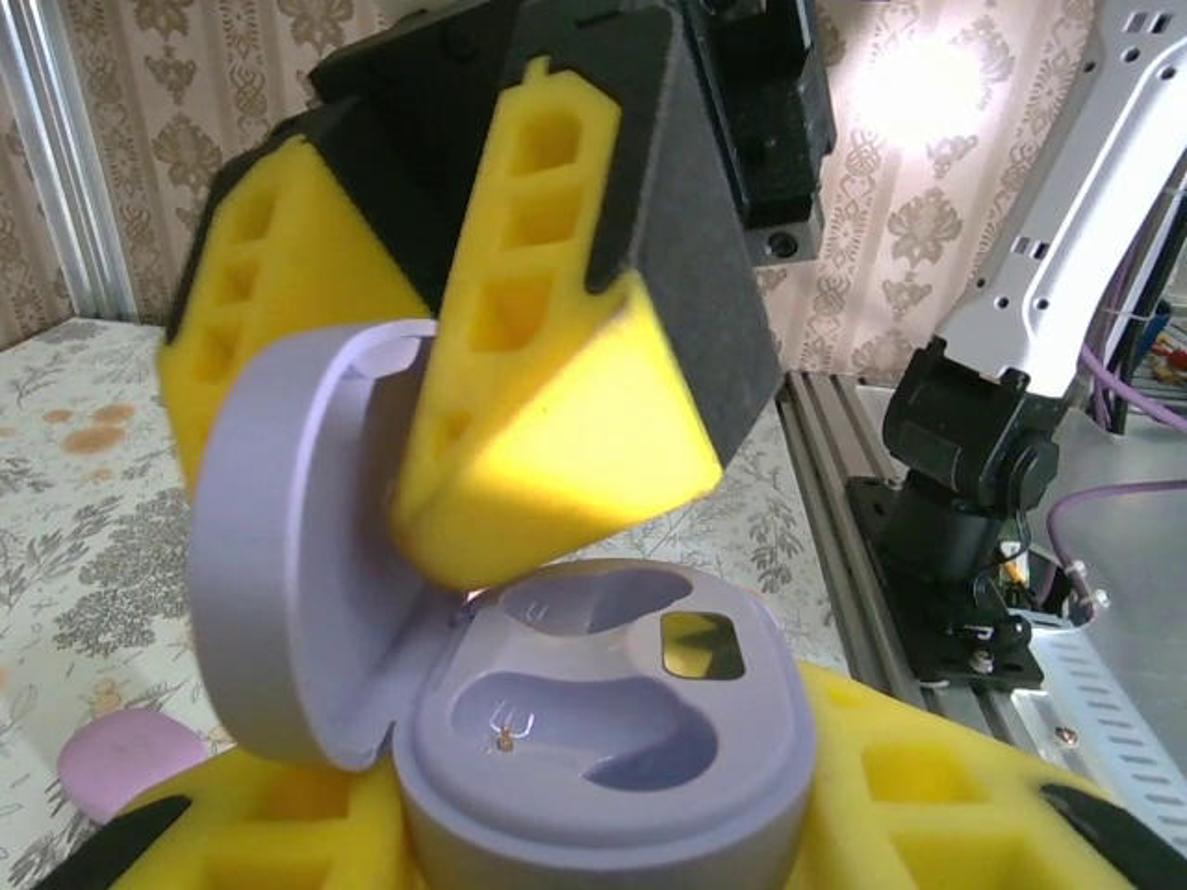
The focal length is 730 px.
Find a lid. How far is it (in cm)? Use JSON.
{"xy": [303, 588], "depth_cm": 5.7}
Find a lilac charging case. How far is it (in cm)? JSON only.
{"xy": [533, 718], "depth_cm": 6.8}
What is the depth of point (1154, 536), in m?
0.54
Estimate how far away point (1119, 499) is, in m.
0.58
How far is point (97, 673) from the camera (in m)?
0.35
